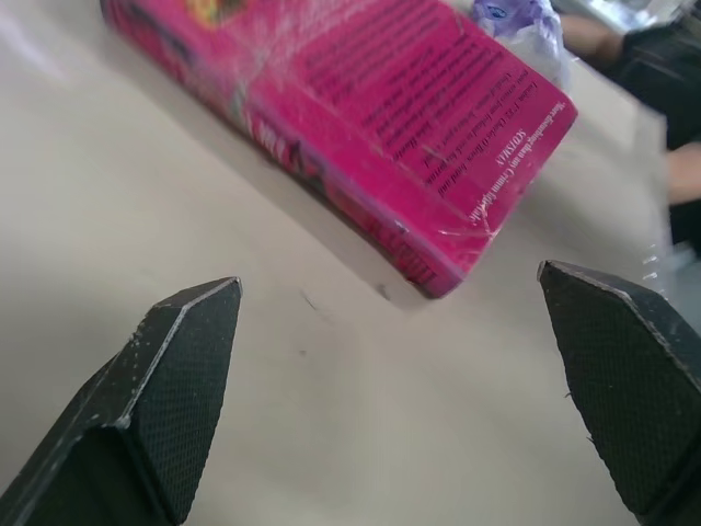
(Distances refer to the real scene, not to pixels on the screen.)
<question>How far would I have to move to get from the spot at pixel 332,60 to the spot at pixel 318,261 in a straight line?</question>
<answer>0.103 metres</answer>
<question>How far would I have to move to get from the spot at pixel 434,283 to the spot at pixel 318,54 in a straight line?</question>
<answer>0.125 metres</answer>
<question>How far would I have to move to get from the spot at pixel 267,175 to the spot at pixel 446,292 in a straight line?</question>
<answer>0.098 metres</answer>
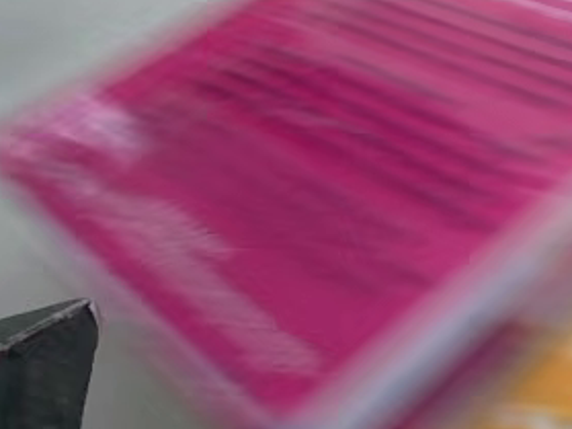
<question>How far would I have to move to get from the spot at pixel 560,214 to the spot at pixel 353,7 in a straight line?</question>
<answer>0.097 metres</answer>
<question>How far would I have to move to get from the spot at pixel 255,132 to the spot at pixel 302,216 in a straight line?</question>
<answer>0.033 metres</answer>
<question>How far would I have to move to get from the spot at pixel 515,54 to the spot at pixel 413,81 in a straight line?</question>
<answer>0.028 metres</answer>
